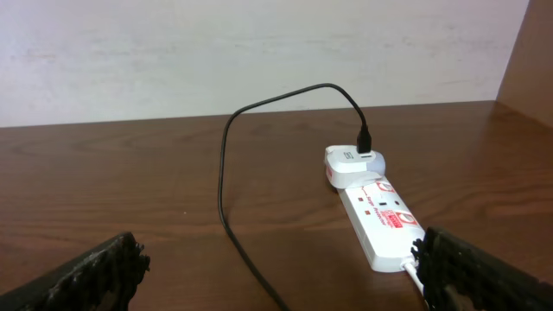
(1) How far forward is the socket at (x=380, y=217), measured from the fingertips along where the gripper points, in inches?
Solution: 6.7 in
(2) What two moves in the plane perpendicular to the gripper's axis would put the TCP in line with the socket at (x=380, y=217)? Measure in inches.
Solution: Right 4.4 in; down 4.4 in
